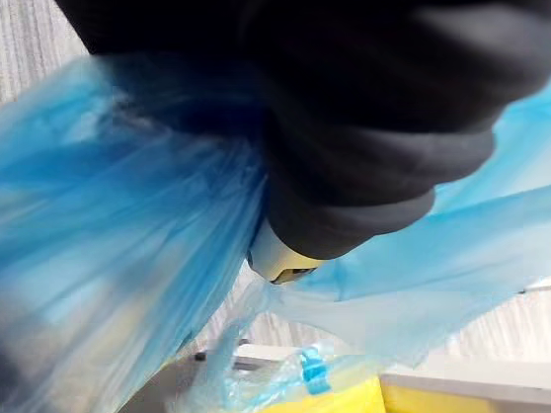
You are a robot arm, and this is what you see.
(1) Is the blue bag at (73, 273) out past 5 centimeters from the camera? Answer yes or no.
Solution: Yes
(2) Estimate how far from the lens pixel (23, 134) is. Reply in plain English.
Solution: The photo places pixel (23, 134) at a depth of 7.4 centimeters.
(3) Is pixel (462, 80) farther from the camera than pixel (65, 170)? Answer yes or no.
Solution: No
